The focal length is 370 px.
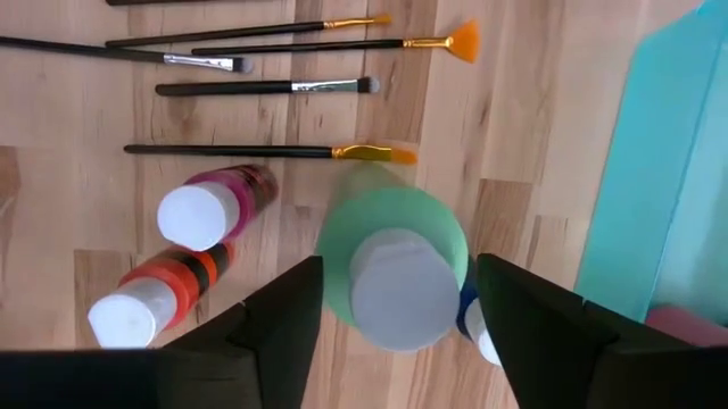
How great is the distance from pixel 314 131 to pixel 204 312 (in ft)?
0.481

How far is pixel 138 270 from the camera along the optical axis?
170mm

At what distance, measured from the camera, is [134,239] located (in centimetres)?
24.2

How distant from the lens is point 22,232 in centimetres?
23.6

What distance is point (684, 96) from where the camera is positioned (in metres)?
0.197

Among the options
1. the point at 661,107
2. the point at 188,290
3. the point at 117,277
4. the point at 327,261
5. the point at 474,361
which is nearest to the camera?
the point at 327,261

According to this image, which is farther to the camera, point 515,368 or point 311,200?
point 311,200

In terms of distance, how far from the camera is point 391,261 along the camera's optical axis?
8.9 cm

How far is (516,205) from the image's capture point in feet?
0.842

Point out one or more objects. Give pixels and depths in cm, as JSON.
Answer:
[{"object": "red bottle", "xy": [154, 298], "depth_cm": 15.6}, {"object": "tall green bottle", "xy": [391, 267], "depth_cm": 8.9}, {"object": "pink bottle", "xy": [205, 207], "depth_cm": 14.4}]

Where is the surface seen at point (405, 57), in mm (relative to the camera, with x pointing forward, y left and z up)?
(235, -22, 94)

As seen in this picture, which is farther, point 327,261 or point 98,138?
point 98,138

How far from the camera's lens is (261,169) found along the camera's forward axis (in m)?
0.224

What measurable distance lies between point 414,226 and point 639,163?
18.6 centimetres

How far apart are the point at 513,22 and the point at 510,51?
18mm

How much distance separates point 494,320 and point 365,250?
0.037m

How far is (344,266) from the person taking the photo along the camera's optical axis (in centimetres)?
11.4

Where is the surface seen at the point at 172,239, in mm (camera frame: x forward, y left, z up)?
(145, 79, -14)
